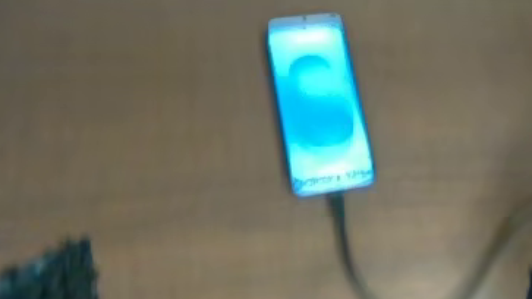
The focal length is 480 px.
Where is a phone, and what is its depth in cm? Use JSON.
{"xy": [326, 139], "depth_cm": 41.6}
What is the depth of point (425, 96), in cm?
45.6
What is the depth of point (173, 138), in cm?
40.2
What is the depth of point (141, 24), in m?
0.43
